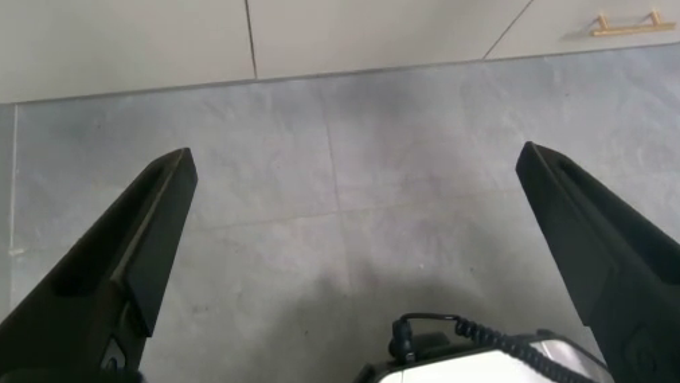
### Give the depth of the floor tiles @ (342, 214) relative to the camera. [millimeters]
About 784 millimeters

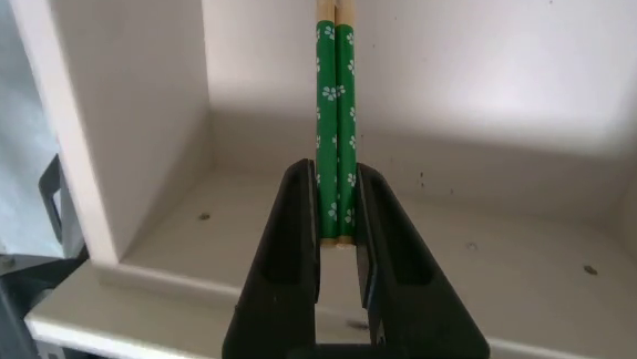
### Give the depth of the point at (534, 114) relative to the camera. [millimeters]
About 278 millimeters

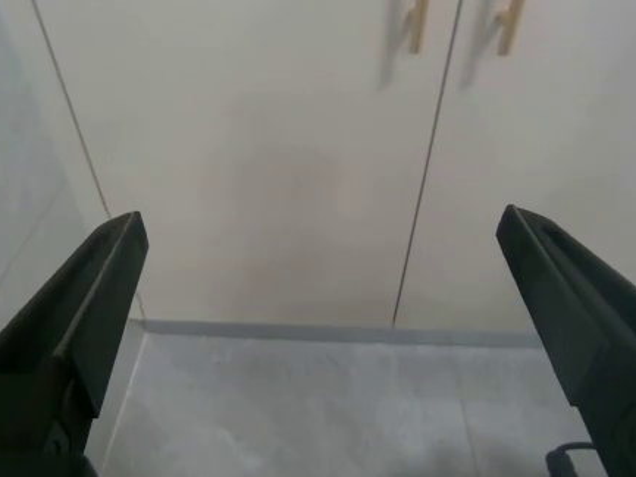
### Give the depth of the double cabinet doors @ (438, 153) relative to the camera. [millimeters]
About 527 millimeters

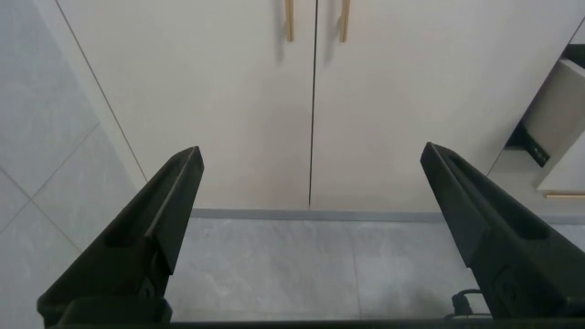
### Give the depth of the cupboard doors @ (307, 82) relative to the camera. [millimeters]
About 511 millimeters

